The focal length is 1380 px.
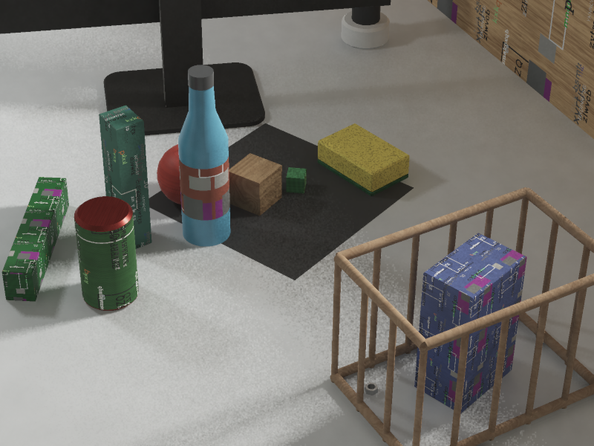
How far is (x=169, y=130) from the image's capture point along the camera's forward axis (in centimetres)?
190.9

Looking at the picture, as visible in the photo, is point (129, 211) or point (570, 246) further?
point (570, 246)

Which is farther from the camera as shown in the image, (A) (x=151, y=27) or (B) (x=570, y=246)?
(A) (x=151, y=27)

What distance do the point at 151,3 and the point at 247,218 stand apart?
0.349m

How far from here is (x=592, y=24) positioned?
1.846 meters

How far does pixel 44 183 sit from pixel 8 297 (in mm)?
186

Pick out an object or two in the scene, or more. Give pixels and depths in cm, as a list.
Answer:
- monitor (177,48): 189.8 cm
- cube (295,180): 178.7 cm

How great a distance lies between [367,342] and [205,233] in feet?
0.863

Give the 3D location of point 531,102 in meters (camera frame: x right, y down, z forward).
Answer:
(0.339, -0.175, 1.991)

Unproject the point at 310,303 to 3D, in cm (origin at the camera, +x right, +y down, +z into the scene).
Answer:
(1.6, 9.5, 161.6)

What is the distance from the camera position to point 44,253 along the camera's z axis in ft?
5.399

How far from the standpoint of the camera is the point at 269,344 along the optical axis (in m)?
1.556

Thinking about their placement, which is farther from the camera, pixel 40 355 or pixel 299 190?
pixel 299 190

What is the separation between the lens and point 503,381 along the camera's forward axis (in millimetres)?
1510

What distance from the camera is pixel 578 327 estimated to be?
55.48 inches

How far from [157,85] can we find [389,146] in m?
0.383

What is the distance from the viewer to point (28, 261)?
1606 mm

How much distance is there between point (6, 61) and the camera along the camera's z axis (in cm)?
207.3
